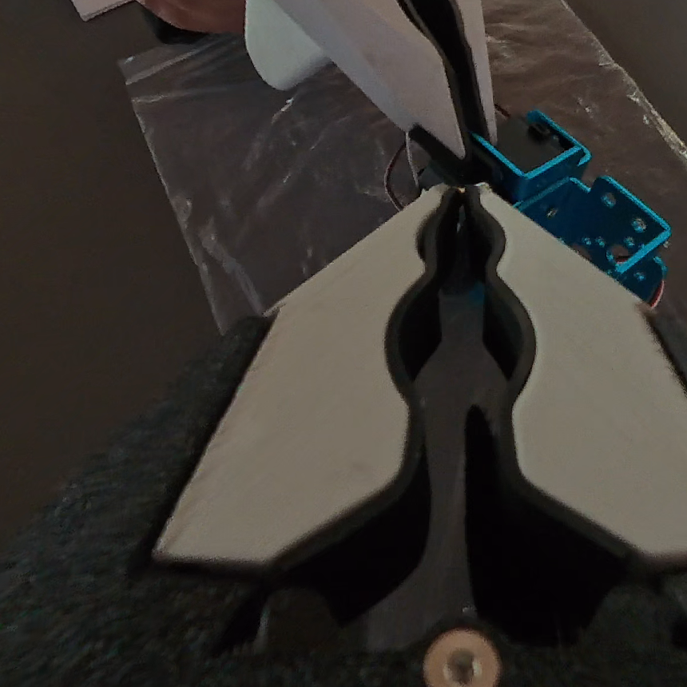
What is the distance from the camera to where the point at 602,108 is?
22.2 centimetres

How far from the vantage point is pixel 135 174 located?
25.1 centimetres

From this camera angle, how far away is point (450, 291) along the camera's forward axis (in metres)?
0.183

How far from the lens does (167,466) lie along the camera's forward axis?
80 millimetres

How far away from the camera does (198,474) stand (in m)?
0.079

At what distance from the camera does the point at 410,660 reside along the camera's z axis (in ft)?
0.183

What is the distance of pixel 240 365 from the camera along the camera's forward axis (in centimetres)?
9.2

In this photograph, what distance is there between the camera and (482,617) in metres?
0.176
